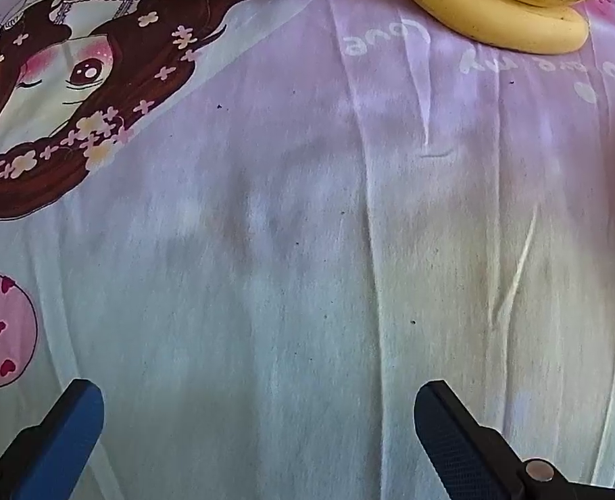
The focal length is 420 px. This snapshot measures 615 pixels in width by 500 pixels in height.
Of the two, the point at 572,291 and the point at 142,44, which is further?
the point at 142,44

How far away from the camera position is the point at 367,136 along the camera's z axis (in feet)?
0.668

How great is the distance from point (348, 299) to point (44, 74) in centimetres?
23.8

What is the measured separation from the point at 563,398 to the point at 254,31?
0.862 ft

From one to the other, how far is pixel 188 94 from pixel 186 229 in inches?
3.21

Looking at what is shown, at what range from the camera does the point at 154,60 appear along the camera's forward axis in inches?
8.68

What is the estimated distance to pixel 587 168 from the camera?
8.16 inches

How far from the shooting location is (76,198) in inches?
7.37

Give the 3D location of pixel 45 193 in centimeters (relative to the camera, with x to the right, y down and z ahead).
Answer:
(-13.9, -3.2, 18.8)

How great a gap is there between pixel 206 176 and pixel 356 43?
123 millimetres

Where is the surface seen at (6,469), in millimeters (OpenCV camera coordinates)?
(-62, 46, 60)

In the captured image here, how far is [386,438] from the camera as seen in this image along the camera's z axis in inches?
6.14

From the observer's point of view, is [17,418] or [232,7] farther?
[232,7]

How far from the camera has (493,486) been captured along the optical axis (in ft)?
0.231

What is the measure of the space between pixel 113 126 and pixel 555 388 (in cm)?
26.4

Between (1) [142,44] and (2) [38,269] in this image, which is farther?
(1) [142,44]

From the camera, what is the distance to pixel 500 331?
0.173m

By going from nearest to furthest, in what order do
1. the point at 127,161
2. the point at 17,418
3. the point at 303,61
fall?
the point at 17,418
the point at 127,161
the point at 303,61

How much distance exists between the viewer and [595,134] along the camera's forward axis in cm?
21.5

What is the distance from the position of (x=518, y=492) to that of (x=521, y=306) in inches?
5.05

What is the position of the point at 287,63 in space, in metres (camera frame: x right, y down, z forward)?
(-0.009, -0.106, 0.218)

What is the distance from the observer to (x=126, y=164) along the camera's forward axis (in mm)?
194

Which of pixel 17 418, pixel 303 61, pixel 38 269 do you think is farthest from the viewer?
pixel 303 61
